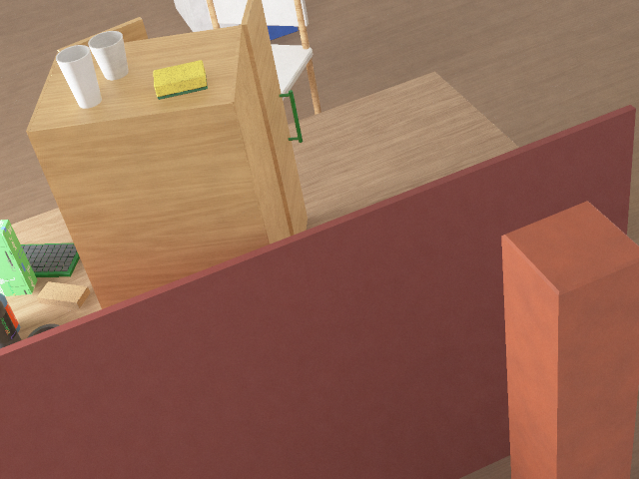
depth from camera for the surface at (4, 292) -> 2.56 m
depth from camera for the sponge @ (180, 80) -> 1.82 m
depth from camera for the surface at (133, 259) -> 2.04 m
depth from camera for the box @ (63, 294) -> 2.50 m
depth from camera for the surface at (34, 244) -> 2.70 m
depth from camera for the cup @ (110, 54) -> 1.88 m
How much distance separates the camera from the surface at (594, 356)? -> 1.45 m
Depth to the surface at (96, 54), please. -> 1.88 m
